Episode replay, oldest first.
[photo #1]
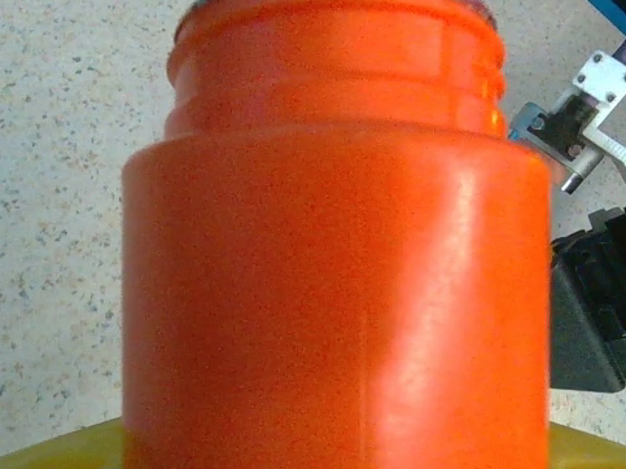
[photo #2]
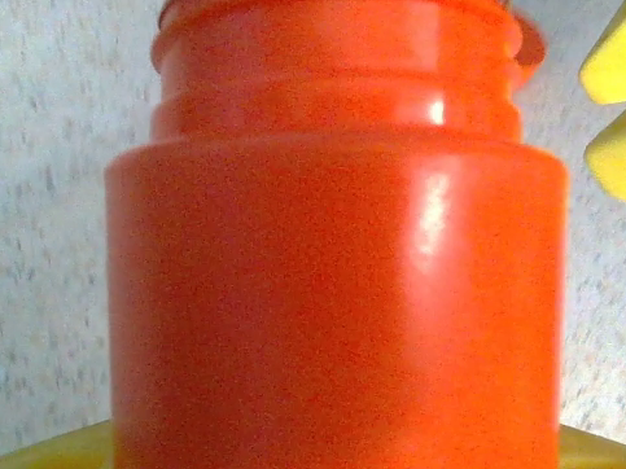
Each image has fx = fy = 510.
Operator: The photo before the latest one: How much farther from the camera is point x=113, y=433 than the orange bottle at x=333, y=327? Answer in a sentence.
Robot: Taking the orange bottle at x=333, y=327 as the reference, point x=113, y=433 is farther away by 2.6 cm.
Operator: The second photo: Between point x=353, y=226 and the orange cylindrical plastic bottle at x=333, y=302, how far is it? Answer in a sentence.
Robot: The orange cylindrical plastic bottle at x=333, y=302 and point x=353, y=226 are 0.8 cm apart.
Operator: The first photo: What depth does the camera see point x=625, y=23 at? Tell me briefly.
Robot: The distance from the camera to point x=625, y=23 is 55.0 cm.
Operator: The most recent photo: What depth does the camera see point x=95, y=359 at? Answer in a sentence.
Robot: The estimated depth of point x=95, y=359 from the camera is 19.0 cm.
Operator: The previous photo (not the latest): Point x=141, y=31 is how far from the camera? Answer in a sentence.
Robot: From the look of it, point x=141, y=31 is 30.9 cm from the camera.
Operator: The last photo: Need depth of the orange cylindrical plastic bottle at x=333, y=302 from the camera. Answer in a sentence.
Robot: The camera sees the orange cylindrical plastic bottle at x=333, y=302 at a depth of 4.8 cm.
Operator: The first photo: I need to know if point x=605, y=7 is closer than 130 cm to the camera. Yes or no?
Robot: yes
